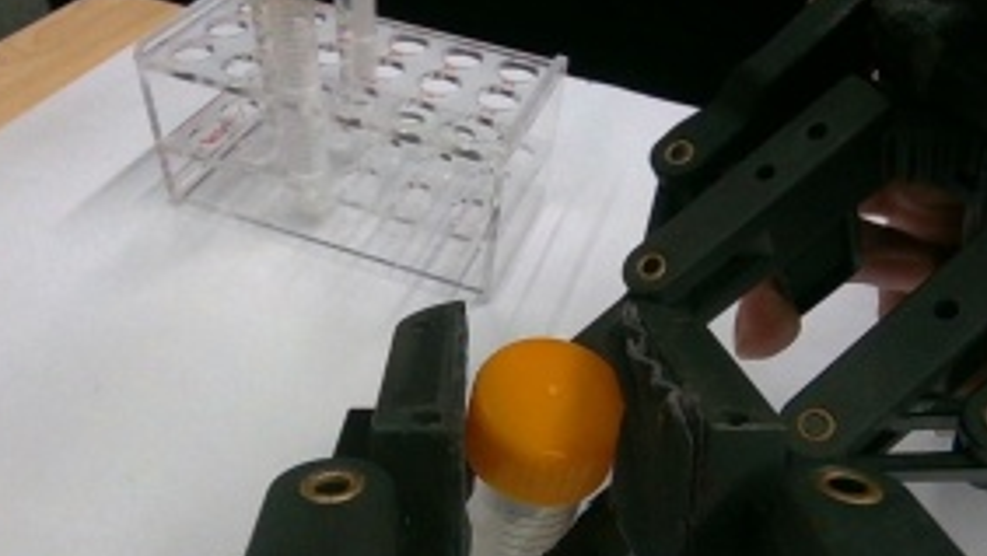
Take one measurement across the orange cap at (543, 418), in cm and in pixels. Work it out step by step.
Actual span ≈ 1.9 cm
Endpoints: (530, 500), (556, 341)
Span in the image = √((556 - 530)² + (500 - 341)²) = 161 px
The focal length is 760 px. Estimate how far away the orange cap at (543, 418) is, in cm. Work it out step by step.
Depth = focal length · actual span / span in the image = 760 · 1.9 / 161 = 9.0 cm
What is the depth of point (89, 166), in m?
0.358
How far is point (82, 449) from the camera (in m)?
0.253
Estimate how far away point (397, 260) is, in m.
0.325
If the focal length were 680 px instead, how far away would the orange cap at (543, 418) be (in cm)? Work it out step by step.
Depth = focal length · actual span / span in the image = 680 · 1.9 / 161 = 8.0 cm
